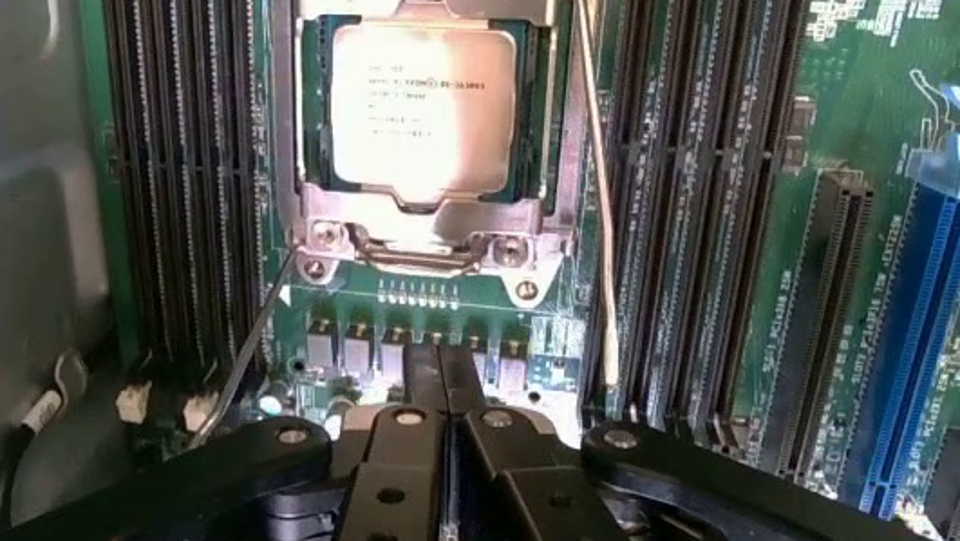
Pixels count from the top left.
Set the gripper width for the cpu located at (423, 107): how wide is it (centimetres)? 4.4 cm
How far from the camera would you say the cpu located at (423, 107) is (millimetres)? 167 mm
